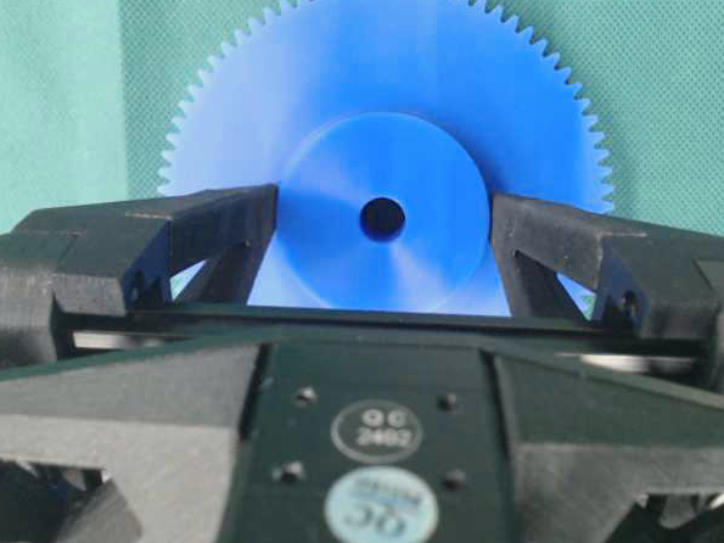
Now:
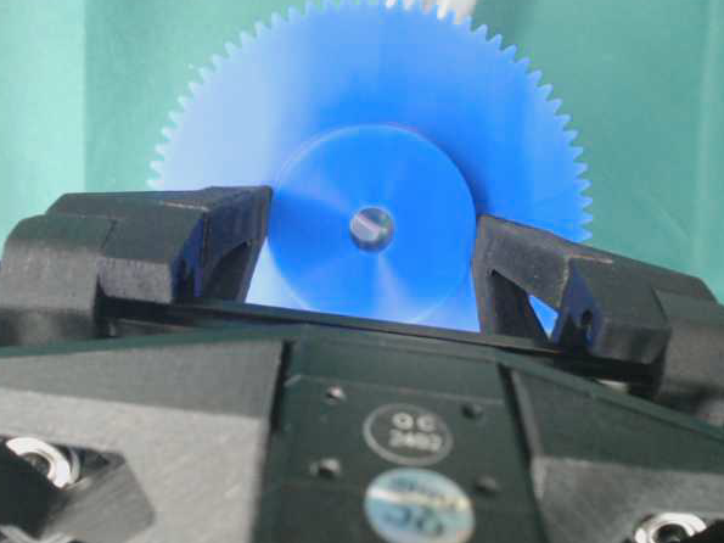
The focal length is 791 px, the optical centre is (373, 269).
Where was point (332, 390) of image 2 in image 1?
moved
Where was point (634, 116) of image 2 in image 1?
out of view
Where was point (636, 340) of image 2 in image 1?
moved
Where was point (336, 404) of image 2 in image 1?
moved
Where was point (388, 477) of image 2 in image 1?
moved
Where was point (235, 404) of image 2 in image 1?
moved
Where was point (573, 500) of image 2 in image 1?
moved
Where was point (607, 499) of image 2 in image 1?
moved
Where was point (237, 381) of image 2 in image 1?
moved
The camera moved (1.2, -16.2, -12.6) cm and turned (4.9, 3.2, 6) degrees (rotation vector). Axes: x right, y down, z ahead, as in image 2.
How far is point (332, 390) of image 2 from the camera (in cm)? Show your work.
Match in image 1: it moved, so can't triangulate
Depth ≈ 8.9 cm
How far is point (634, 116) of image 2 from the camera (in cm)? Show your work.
Match in image 1: out of view, so can't triangulate
Depth ≈ 29.7 cm
